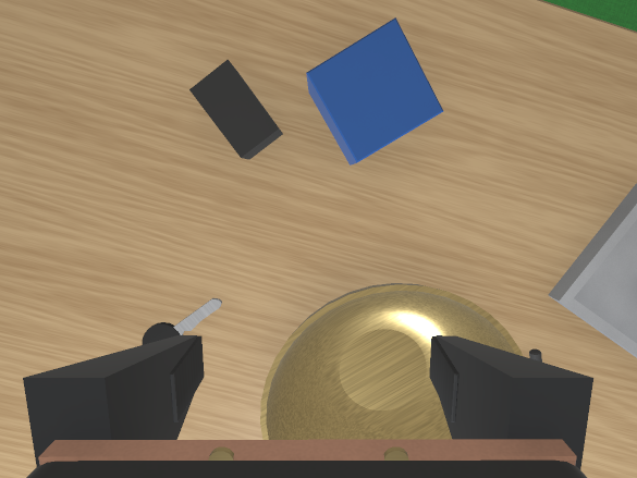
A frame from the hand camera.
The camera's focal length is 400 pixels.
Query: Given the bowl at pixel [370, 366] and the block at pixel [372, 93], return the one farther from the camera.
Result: The bowl
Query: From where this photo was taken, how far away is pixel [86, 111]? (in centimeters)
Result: 23.6 centimetres
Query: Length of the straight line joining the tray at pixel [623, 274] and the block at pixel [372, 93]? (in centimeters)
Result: 19.7 centimetres
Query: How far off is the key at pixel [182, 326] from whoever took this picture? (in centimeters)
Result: 25.3 centimetres
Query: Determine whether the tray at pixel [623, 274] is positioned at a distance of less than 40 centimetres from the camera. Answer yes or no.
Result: Yes
